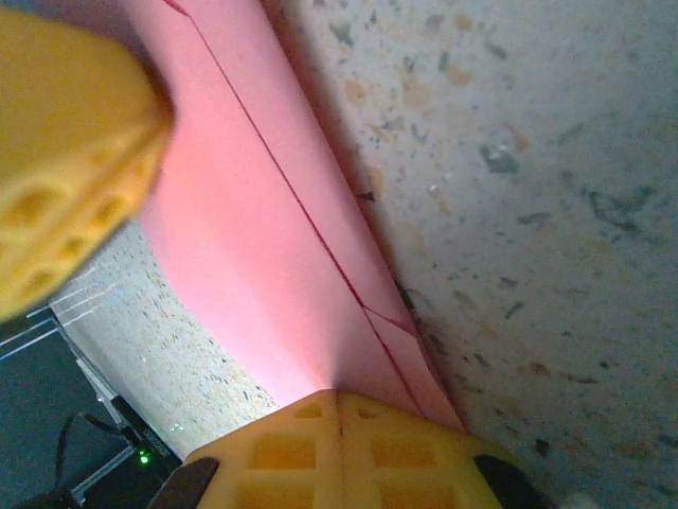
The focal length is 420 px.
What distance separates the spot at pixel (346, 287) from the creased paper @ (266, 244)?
~0.02 metres.
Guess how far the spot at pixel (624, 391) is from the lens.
~0.05 metres.
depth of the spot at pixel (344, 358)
~0.08 metres.
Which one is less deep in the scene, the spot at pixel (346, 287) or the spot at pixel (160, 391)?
The spot at pixel (346, 287).
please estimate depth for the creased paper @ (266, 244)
~0.08 metres.
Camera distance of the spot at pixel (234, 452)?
~0.07 metres.
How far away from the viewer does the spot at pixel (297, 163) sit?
~0.06 metres.
